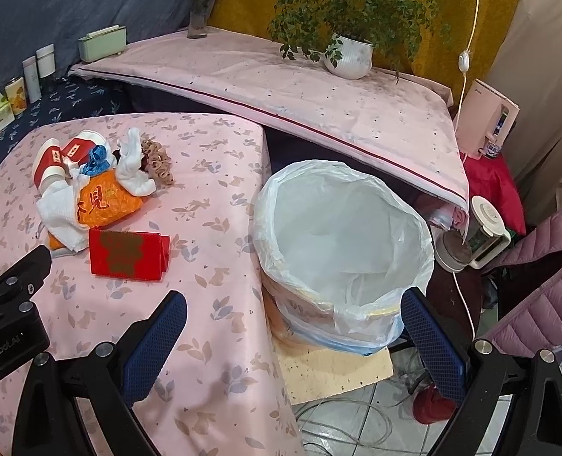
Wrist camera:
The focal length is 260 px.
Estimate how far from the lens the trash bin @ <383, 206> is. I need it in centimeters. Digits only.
41.3

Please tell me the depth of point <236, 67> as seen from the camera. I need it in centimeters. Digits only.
64.5

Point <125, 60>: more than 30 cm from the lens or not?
yep

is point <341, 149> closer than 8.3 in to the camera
nope

